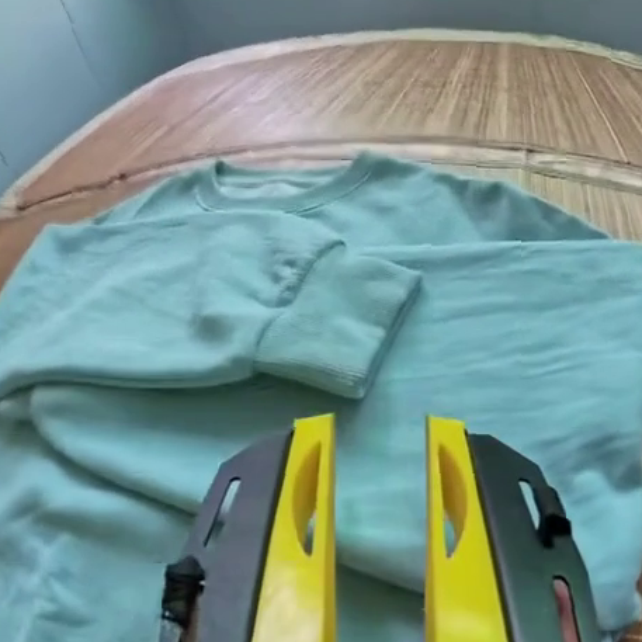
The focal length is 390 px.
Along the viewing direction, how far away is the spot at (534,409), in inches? 6.8 inches from the camera.
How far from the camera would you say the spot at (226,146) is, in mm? 513 millimetres.
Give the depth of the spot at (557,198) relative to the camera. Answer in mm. 301 millimetres or so.
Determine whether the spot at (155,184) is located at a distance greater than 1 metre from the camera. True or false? False.
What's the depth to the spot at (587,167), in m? Looks like 0.327 metres.
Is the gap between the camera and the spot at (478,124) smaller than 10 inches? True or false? False.
